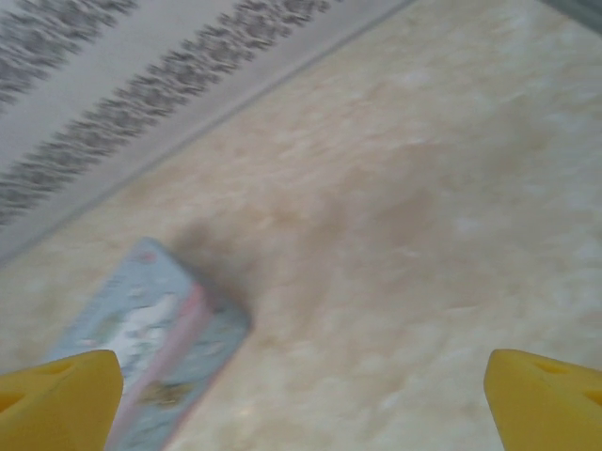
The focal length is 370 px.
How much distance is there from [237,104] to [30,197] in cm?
38.2

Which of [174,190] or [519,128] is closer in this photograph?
[519,128]

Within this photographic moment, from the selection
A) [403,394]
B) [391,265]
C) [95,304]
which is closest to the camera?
[403,394]

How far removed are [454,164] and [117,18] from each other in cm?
42.9

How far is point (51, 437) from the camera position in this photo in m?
0.070

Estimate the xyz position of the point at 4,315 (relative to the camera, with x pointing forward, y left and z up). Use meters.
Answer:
(0.566, 0.459, -0.133)

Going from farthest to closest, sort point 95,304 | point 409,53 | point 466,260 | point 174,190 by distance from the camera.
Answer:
point 174,190 → point 409,53 → point 95,304 → point 466,260

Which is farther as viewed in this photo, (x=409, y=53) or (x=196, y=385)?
(x=409, y=53)

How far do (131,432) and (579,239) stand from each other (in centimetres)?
36.7

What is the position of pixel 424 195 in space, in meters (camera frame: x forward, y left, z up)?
(0.332, -0.111, 0.030)

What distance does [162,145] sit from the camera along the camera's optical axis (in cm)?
58.3

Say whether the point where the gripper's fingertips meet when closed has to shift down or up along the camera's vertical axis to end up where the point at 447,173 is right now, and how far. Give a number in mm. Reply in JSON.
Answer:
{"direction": "up", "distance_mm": 86}

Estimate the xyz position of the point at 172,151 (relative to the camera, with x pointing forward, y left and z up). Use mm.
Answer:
(567, 198, 120)

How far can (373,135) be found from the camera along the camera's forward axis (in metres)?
0.395

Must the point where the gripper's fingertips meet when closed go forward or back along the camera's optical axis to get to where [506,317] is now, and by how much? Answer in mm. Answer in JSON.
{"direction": "forward", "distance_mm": 162}

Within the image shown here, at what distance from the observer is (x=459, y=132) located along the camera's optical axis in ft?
1.140

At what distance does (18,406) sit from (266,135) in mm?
442

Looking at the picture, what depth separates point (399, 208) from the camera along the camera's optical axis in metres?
0.337

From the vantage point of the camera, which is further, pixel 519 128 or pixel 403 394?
pixel 519 128

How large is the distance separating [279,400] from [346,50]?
16.96 inches

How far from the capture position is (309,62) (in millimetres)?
520

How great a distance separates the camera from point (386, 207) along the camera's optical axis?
344mm

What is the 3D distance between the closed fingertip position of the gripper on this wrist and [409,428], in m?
0.200

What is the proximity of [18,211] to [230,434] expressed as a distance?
0.562 metres

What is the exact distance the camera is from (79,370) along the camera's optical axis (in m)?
0.079

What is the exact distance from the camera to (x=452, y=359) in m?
0.258

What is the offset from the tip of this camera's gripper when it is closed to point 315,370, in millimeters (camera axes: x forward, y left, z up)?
(207, -11, -79)
